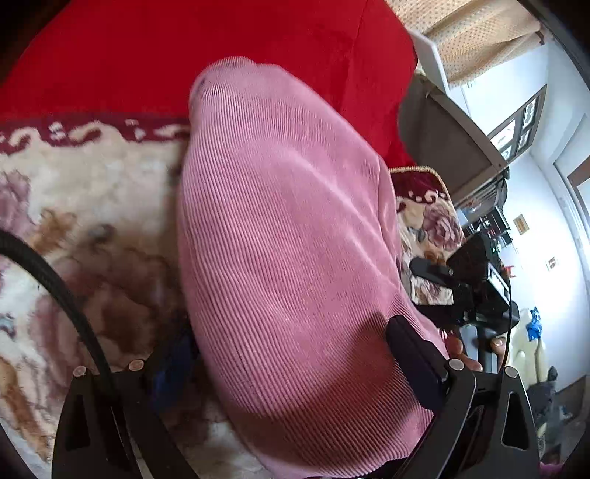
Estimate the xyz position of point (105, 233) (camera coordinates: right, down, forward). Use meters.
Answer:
(-0.128, -0.014, 0.114)

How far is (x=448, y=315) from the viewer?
21.9 cm

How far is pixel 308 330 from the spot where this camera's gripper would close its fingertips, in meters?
0.04

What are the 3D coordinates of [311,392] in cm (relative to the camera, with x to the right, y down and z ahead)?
(0.7, 5.6, 8.0)

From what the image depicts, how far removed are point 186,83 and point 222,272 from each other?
30.4 cm

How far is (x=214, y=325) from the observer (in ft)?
0.27

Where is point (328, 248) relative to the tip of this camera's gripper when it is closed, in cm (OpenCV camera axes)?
(1.8, -3.7, -1.4)

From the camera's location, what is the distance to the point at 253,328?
8.3 cm

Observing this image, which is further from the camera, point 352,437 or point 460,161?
point 460,161

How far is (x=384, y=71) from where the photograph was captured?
0.40 metres

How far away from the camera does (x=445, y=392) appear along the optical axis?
55 millimetres

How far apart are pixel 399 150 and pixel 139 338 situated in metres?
0.71

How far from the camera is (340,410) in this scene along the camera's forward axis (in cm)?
8.0

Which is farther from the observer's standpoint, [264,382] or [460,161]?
[460,161]

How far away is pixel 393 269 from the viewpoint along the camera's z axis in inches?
5.95

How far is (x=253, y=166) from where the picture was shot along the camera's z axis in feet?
0.36

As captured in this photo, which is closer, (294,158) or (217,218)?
(217,218)

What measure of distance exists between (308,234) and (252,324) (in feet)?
0.17

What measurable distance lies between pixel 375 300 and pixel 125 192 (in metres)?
0.19

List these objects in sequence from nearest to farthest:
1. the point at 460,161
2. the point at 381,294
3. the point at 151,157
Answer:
the point at 381,294 → the point at 151,157 → the point at 460,161

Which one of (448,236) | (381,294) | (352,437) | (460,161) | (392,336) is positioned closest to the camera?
(352,437)

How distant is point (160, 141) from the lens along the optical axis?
0.17 meters

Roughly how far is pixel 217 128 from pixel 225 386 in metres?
0.13

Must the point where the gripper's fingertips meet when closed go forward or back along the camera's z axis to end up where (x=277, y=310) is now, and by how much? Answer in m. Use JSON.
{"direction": "back", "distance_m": 0.041}

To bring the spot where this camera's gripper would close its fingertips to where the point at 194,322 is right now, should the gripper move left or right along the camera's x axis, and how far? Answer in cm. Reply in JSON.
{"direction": "left", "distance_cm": 4.2}

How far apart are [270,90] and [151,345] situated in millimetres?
187

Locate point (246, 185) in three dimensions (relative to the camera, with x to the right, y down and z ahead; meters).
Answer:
(-0.023, -0.033, 0.104)
